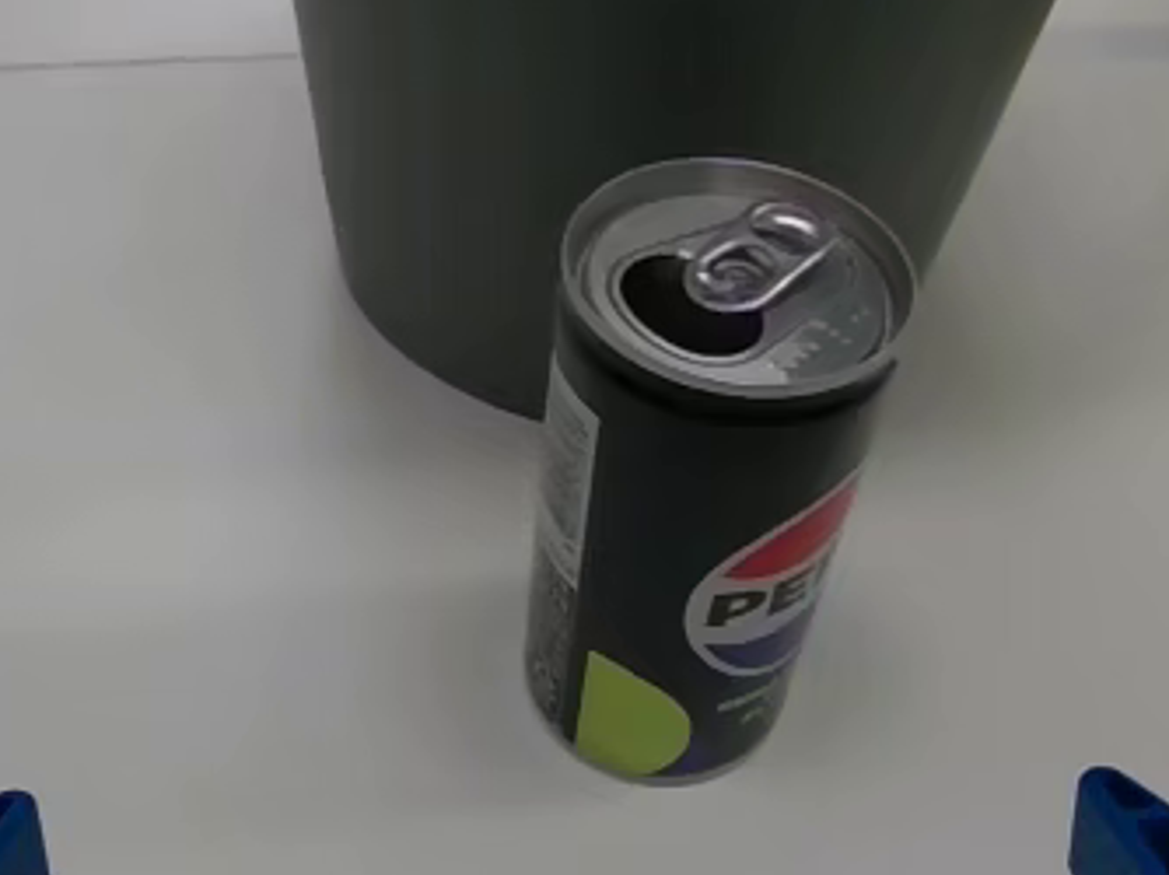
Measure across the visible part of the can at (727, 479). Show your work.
True span ~ 4.8 cm
Opposite edges: (545, 426), (844, 514)
Span in pixels = sqrt((844 - 545)**2 + (514 - 426)**2) = 312 px
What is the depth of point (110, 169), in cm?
37.4
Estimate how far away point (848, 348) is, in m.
0.20
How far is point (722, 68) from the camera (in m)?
0.24
